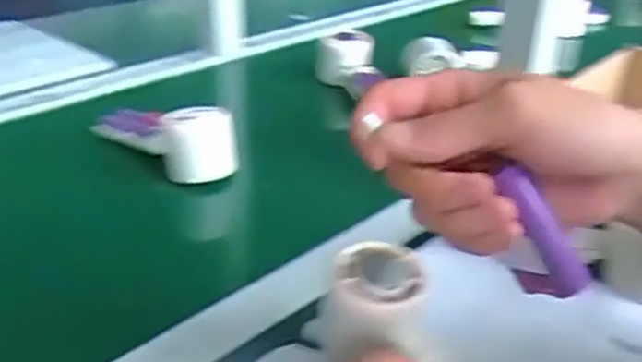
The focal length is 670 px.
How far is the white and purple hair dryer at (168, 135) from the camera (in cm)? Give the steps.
Opposite edges: (89, 129), (234, 124)
Actual size ~ 13.6 cm
Size in the image = sqrt((234 - 89)**2 + (129 - 124)**2) = 145 px
Distance = focal length * actual size / size in the image = 670 * 13.6 / 145 = 62.8 cm
